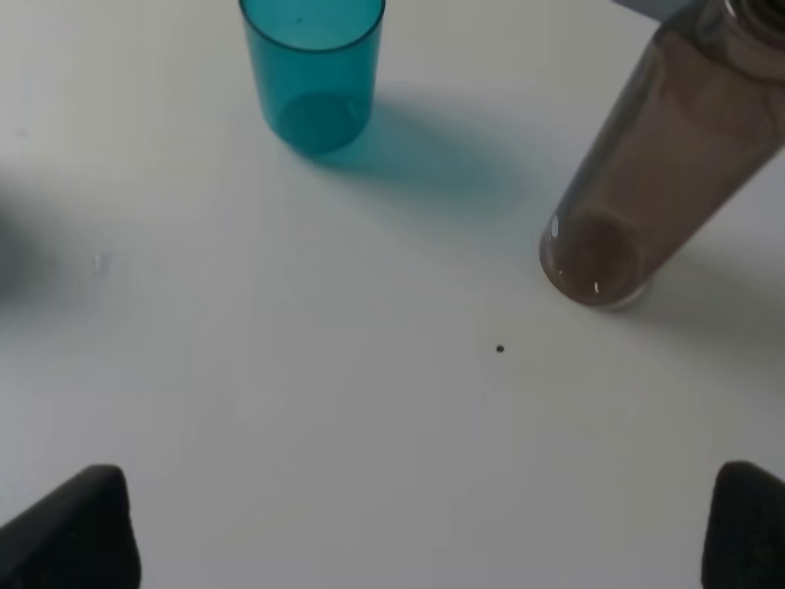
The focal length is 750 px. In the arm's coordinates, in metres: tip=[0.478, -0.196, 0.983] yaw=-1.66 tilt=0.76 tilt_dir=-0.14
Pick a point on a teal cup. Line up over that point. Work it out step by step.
Teal cup: pixel (314, 68)
Spot straight below the gripper: (355, 547)
Offset right in the picture ≈ -0.025 m
Offset up in the picture ≈ 0.224 m
Picture right, in the arm's axes = (cos(yaw), sin(yaw)) = (cos(-1.66), sin(-1.66)) = (-0.089, -0.996)
Picture up, in the arm's axes = (-sin(yaw), cos(yaw)) = (0.996, -0.089)
Move = offset right * picture right + offset up * picture up = -0.025 * (-0.089, -0.996) + 0.224 * (0.996, -0.089) = (0.225, 0.005) m
New position = tip + move = (0.478, -0.196) + (0.225, 0.005) = (0.703, -0.191) m
Length of the move = sqrt(0.225^2 + 0.005^2) = 0.225 m
Lined up before the move (within 0.02 m)? 0.225 >= 0.02, so no
